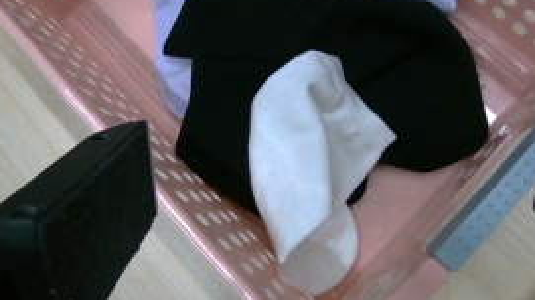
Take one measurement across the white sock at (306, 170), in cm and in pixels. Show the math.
Physical size ≈ 11.0 cm
Edges: (278, 258), (341, 67)
Size in the image = √((341 - 278)² + (258 - 67)²) = 201 px
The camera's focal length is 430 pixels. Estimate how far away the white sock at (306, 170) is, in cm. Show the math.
Distance = focal length · physical size / size in the image = 430 · 11.0 / 201 = 23.5 cm
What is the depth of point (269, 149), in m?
0.224
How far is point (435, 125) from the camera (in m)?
0.252
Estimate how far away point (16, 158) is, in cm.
28.6
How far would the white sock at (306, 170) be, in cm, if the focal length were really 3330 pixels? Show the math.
Distance = focal length · physical size / size in the image = 3330 · 11.0 / 201 = 182.2 cm
